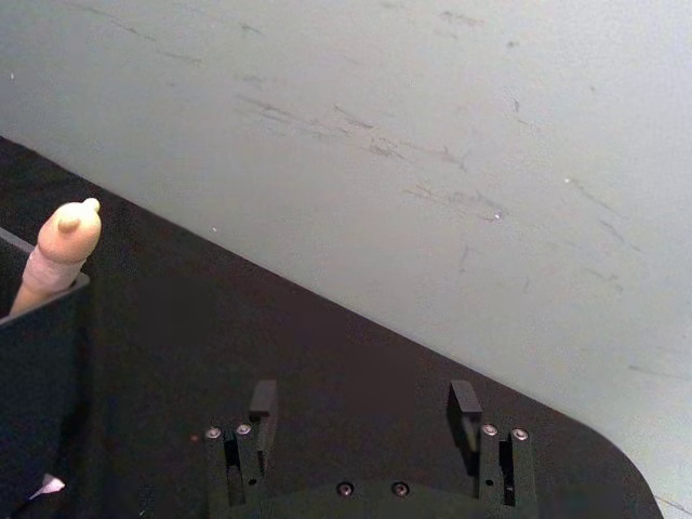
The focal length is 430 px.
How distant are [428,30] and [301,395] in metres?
0.312

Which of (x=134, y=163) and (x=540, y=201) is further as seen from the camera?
(x=134, y=163)

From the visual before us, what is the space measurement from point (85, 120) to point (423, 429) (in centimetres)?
47.7

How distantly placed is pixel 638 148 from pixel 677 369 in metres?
0.211

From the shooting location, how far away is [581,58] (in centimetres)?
32.5

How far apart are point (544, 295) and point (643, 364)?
114 mm

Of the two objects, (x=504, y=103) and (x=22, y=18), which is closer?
(x=504, y=103)

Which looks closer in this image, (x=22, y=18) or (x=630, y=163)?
(x=630, y=163)

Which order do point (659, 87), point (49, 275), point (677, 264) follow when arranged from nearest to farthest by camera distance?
1. point (49, 275)
2. point (659, 87)
3. point (677, 264)

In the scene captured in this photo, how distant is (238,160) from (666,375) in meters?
0.464

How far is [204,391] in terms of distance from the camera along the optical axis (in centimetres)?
30.6

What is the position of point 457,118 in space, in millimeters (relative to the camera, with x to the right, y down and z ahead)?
(98, -122, 365)

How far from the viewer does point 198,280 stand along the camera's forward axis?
40.4cm

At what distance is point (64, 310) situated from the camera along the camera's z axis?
0.519 feet

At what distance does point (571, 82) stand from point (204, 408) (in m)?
0.369

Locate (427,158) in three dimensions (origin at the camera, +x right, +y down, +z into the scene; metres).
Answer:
(0.076, -0.092, 0.384)

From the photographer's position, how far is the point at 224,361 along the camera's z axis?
0.334 metres

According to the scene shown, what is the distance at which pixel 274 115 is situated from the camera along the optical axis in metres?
0.410

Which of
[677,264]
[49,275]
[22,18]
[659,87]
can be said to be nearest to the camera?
[49,275]

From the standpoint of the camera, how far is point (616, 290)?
0.380 meters

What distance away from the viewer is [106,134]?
1.547 ft

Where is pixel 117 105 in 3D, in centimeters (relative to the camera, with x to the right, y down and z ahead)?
(-24.4, -16.6, 45.5)

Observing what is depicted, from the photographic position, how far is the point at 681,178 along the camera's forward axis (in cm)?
33.4
